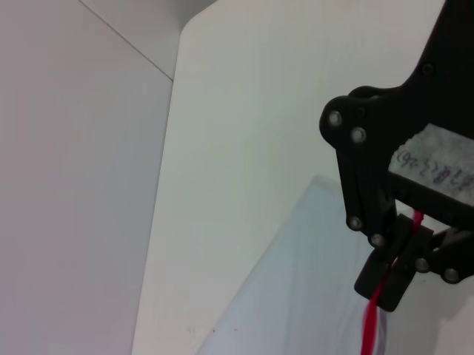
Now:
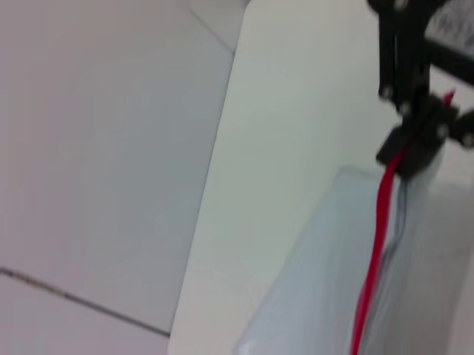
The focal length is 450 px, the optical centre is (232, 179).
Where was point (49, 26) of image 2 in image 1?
out of view
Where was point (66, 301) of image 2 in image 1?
out of view
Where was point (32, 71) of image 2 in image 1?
out of view
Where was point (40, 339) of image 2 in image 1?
out of view
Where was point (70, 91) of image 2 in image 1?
out of view
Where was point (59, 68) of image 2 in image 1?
out of view
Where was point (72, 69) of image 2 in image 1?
out of view
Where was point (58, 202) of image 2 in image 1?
out of view
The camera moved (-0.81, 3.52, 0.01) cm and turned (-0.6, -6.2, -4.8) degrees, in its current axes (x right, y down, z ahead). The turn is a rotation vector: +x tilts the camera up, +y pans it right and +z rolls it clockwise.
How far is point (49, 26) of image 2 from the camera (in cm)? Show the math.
In image 1: out of view, so can't triangulate
Depth ≈ 38.3 cm
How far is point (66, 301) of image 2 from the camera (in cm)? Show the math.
In image 1: out of view, so can't triangulate
Depth ≈ 38.2 cm
